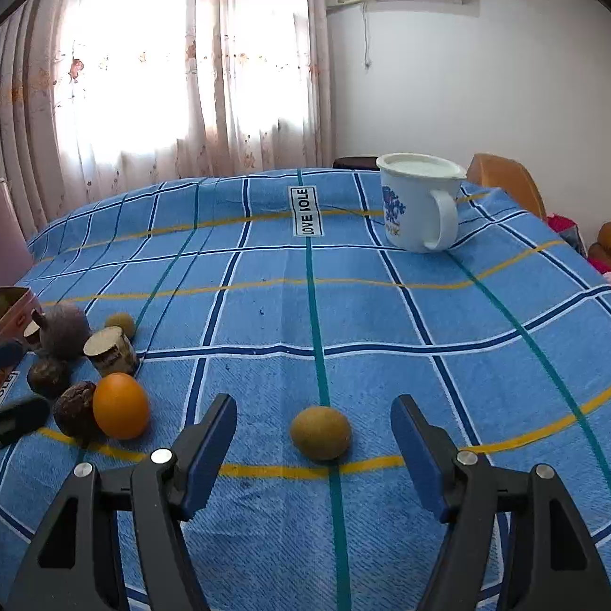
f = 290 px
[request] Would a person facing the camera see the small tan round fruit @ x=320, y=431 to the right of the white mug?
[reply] yes
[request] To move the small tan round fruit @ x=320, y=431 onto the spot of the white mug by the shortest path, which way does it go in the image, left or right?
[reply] right
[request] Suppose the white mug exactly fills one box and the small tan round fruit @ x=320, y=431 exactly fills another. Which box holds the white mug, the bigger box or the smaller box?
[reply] the bigger box
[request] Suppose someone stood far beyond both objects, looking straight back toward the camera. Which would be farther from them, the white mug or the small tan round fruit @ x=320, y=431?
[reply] the small tan round fruit
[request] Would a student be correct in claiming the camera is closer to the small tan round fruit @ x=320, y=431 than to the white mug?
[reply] yes
